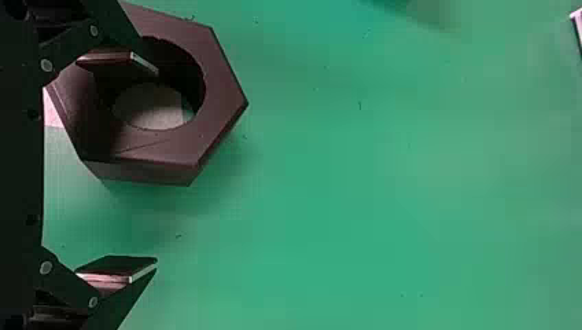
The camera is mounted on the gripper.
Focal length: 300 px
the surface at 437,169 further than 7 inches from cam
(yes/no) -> yes
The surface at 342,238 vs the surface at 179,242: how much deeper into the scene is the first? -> The surface at 342,238 is 1.8 inches farther back.
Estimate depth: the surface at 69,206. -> Estimated at 6.5 inches.
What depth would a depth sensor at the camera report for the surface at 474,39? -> About 14.5 inches.
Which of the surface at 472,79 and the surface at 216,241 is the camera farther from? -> It's the surface at 472,79.
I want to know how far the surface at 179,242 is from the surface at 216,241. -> 0.9 inches or so.
